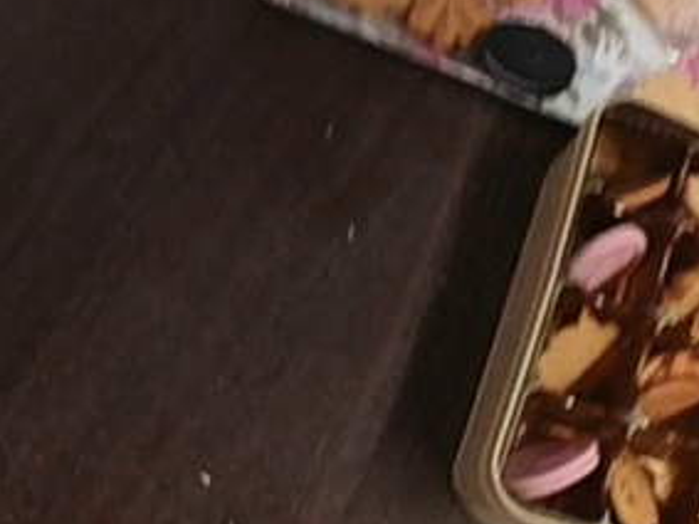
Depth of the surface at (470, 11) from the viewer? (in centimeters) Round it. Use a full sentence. Judging by eye, the surface at (470, 11) is 38 cm from the camera.
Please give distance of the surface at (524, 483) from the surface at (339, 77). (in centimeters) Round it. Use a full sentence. As the crow flies, the surface at (524, 483) to the surface at (339, 77) is 20 cm.
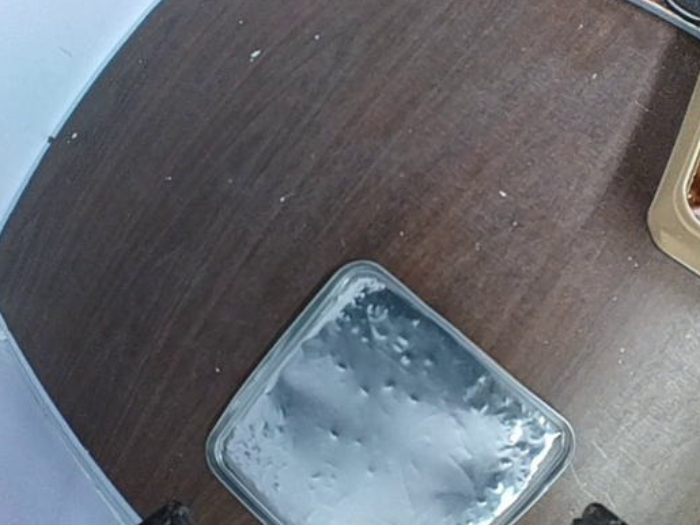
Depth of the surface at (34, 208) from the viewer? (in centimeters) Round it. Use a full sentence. Judging by eye, the surface at (34, 208) is 41 cm from the camera.
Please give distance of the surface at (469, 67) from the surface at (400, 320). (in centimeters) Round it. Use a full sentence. As the crow flies, the surface at (469, 67) to the surface at (400, 320) is 19 cm.
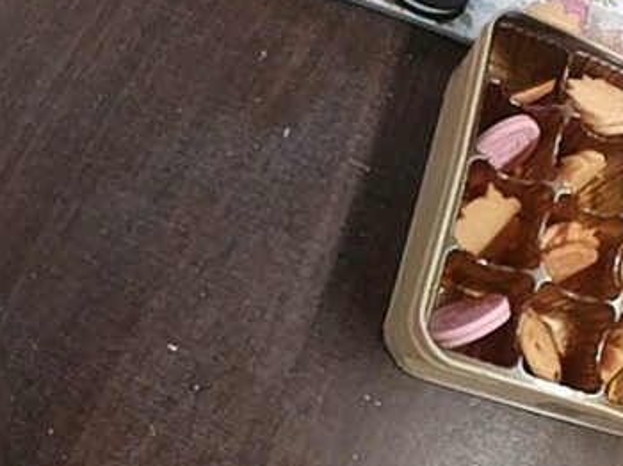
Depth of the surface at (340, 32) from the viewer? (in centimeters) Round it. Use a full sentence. Judging by eye, the surface at (340, 32) is 32 cm from the camera.
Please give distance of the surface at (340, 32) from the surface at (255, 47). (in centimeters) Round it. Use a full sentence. As the crow flies, the surface at (340, 32) to the surface at (255, 47) is 5 cm.
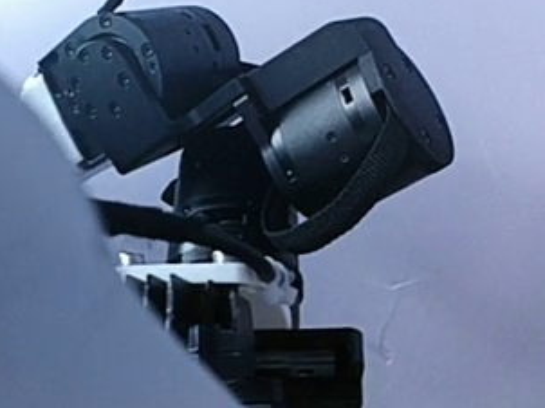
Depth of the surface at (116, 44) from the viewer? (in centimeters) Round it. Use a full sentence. Judging by eye, the surface at (116, 44) is 24 cm from the camera.
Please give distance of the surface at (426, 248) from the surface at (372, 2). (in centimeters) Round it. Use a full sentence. As the crow flies, the surface at (426, 248) to the surface at (372, 2) is 25 cm.
